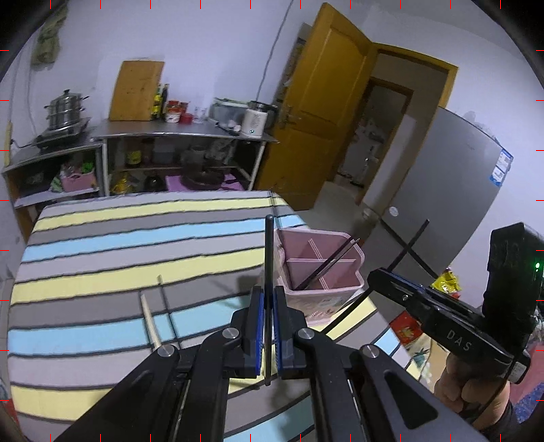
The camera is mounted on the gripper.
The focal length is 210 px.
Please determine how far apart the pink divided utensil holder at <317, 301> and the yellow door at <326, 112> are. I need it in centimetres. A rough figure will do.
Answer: 168
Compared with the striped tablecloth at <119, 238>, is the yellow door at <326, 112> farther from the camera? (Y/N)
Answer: Y
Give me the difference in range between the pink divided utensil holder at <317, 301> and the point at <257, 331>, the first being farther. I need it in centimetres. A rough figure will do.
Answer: 21
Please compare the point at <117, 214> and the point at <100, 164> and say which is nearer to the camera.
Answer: point at <117, 214>
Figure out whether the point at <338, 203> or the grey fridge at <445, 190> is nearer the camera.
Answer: grey fridge at <445, 190>
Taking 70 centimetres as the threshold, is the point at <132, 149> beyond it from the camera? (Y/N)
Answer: Y
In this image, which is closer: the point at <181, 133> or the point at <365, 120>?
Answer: point at <181, 133>
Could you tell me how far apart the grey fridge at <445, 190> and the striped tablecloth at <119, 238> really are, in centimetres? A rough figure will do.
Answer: 126
